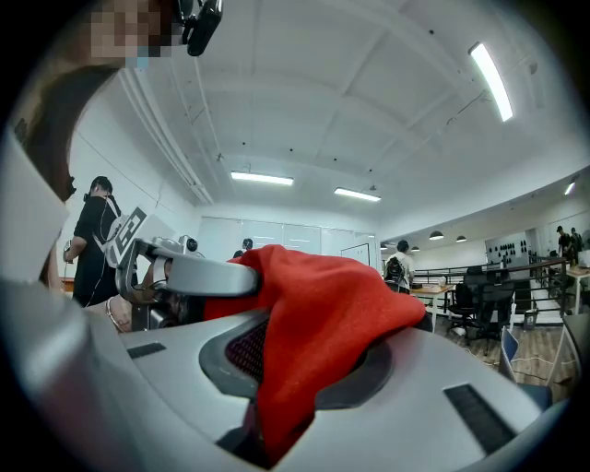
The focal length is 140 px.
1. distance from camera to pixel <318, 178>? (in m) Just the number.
3.813
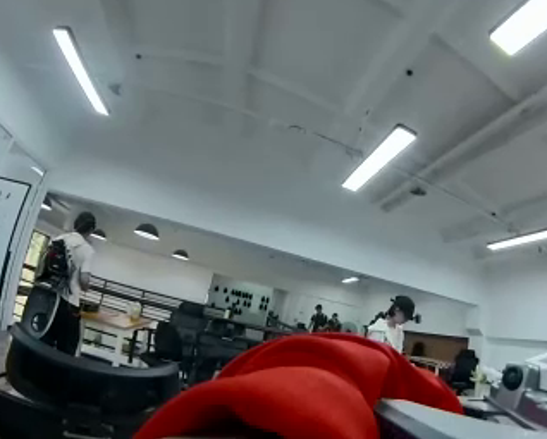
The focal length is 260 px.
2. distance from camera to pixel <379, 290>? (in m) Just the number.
5.788
